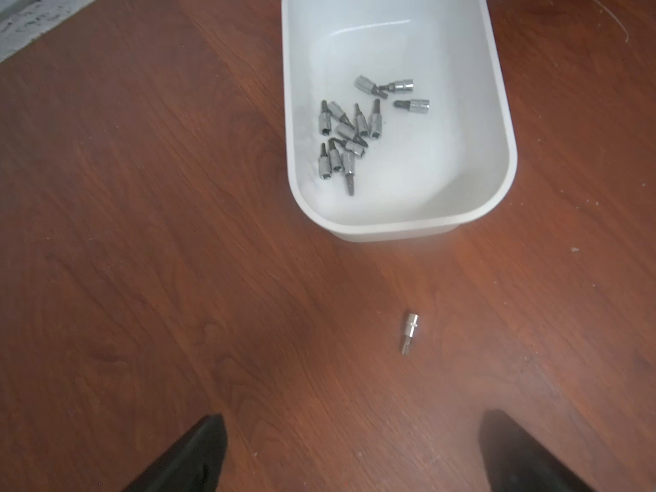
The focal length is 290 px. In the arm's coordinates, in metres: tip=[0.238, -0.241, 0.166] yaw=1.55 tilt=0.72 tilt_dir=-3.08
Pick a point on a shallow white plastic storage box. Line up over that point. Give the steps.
Shallow white plastic storage box: at (436, 171)
Where the gripper would land: (369, 367)
Offset right in the image ≈ 0.067 m
Offset up in the image ≈ 0.168 m
Image right, in the arm's axes = (cos(yaw), sin(yaw)) = (cos(1.55), sin(1.55)) = (0.021, 1.000)
Image up, in the arm's axes = (-sin(yaw), cos(yaw)) = (-1.000, 0.021)
Move = offset right · image right + offset up · image up = 0.067 · (0.021, 1.000) + 0.168 · (-1.000, 0.021) = (-0.167, 0.071) m
New position = tip + move = (0.238, -0.241) + (-0.167, 0.071) = (0.071, -0.170) m
Length of the move = √((-0.167)² + 0.071²) = 0.181 m
Lined up to begin with (within 0.02 m)? 0.181 ≥ 0.02, so no
